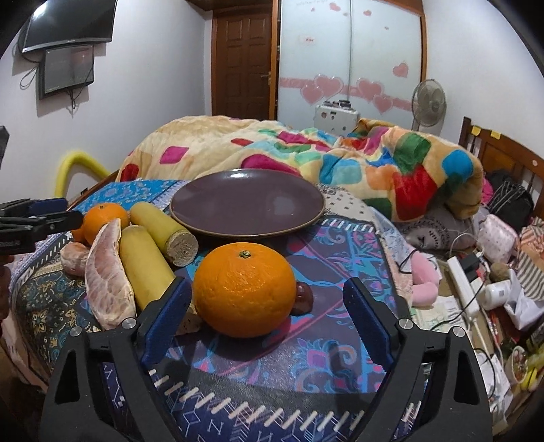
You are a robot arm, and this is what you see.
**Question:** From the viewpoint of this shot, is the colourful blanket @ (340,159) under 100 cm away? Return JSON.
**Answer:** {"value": true}

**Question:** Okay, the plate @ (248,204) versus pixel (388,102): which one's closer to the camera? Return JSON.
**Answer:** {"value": "plate @ (248,204)"}

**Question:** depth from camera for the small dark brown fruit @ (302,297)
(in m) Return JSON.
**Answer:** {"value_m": 0.147}

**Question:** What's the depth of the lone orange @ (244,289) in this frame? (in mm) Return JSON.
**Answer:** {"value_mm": 107}

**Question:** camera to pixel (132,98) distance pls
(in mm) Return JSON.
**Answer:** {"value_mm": 1209}

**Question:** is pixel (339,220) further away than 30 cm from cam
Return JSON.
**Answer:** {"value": false}

